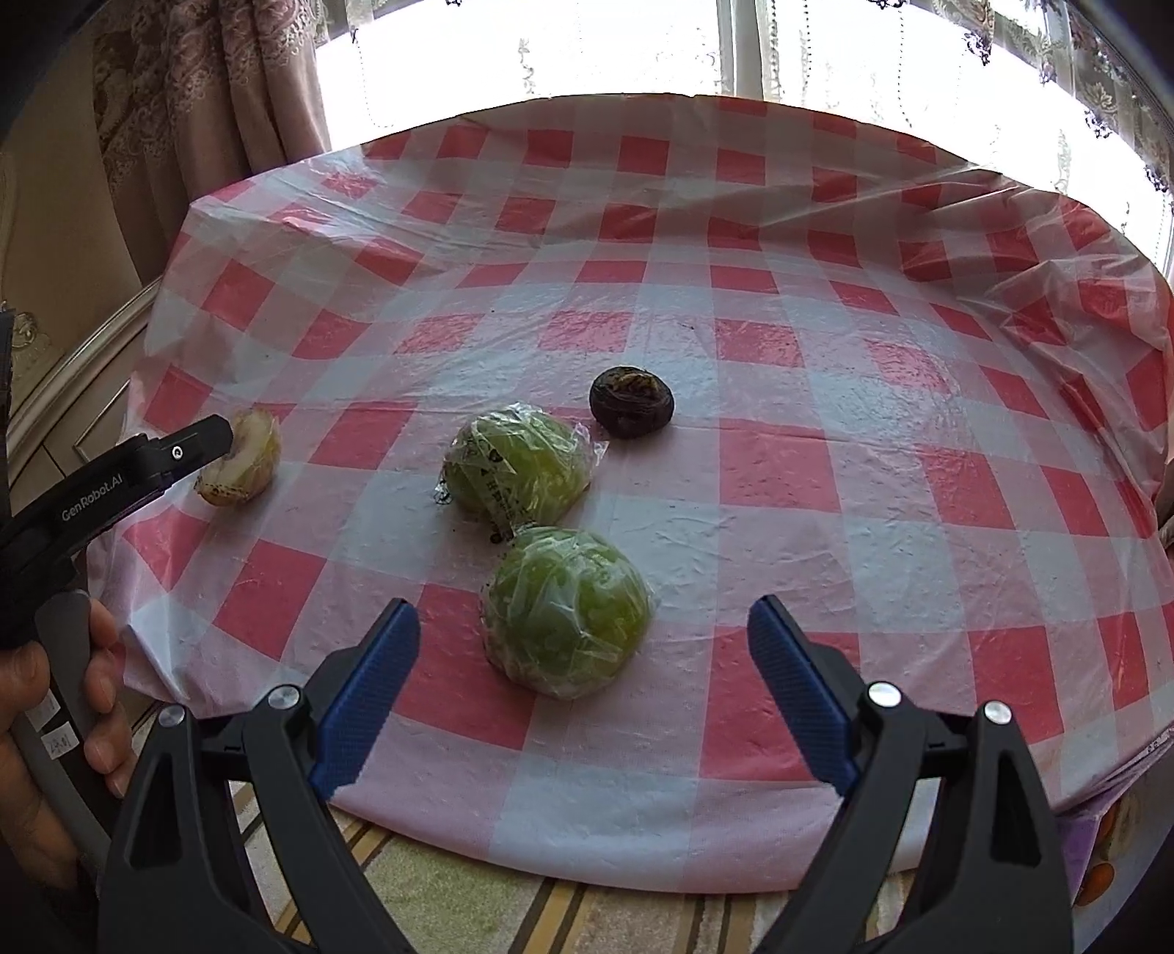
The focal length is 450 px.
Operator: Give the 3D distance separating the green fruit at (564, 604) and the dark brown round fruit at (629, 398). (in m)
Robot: 0.114 meters.
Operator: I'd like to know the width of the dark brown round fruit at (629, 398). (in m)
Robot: 0.041 meters.
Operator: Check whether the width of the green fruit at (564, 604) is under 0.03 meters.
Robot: No.
